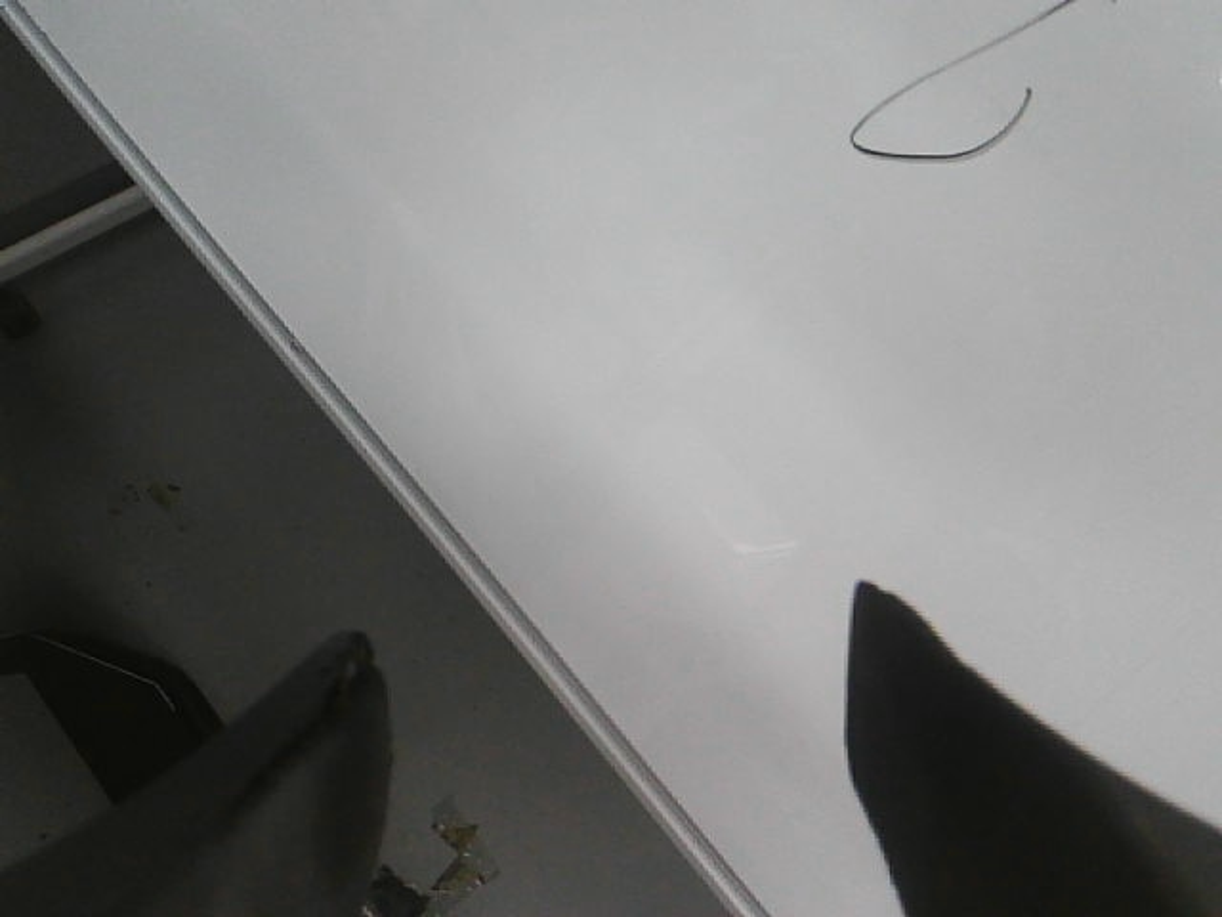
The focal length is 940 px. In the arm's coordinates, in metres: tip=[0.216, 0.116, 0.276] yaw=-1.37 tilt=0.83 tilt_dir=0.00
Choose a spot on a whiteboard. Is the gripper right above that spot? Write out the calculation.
Whiteboard: pixel (694, 367)
Spot straight below the gripper: (428, 877)
Offset right in the picture ≈ 0.073 m
Offset up in the picture ≈ 0.164 m
Picture right, in the arm's axes = (cos(yaw), sin(yaw)) = (cos(-1.37), sin(-1.37)) = (0.199, -0.980)
Picture up, in the arm's axes = (-sin(yaw), cos(yaw)) = (0.980, 0.199)
Move = offset right · picture right + offset up · picture up = 0.073 · (0.199, -0.980) + 0.164 · (0.980, 0.199) = (0.175, -0.039) m
New position = tip + move = (0.216, 0.116) + (0.175, -0.039) = (0.391, 0.077) m
Length of the move = √(0.175² + (-0.039)²) = 0.179 m
Lined up (within 0.02 m)? 0.179 ≥ 0.02, so no
